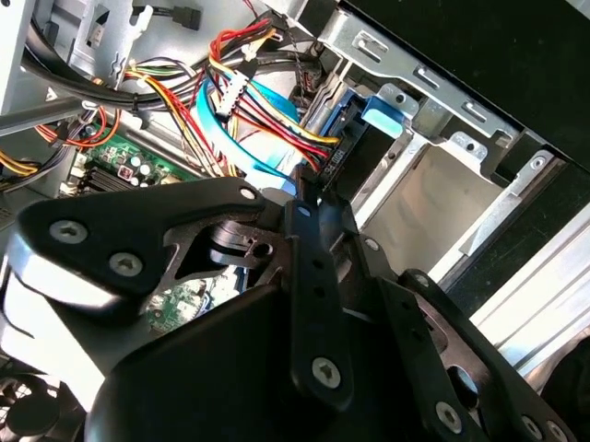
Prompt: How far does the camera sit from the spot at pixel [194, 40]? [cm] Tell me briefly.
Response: About 27.4 centimetres.

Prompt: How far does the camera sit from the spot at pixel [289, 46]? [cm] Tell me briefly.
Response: About 21.7 centimetres.

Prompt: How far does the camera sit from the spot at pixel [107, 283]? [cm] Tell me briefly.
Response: About 6.4 centimetres.

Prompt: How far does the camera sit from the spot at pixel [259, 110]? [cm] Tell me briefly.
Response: About 14.5 centimetres.

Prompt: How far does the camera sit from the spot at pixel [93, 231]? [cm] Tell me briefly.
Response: About 7.2 centimetres.

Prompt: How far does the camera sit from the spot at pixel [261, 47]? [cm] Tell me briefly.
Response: About 21.0 centimetres.

